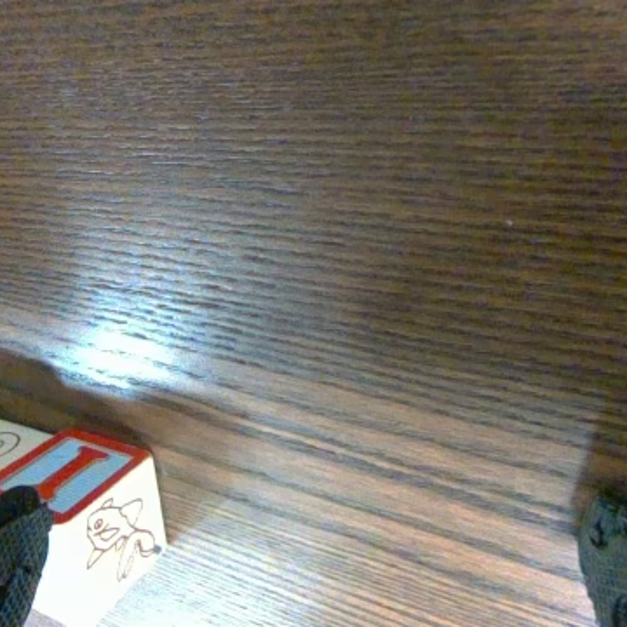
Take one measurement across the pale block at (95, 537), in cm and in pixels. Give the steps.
True size ~ 4.2 cm
Endpoints: (48, 442), (123, 593)
Size in pixels = sqrt((123 - 48)**2 + (593 - 442)**2) = 169 px
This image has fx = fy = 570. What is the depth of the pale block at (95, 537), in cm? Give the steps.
Distance = focal length * true size / size in pixels = 570 * 4.2 / 169 = 14.2 cm
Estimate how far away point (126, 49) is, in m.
0.109
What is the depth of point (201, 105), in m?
0.106
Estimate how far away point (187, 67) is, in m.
0.104
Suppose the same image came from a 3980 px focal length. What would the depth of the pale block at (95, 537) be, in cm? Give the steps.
Distance = focal length * true size / size in pixels = 3980 * 4.2 / 169 = 98.9 cm
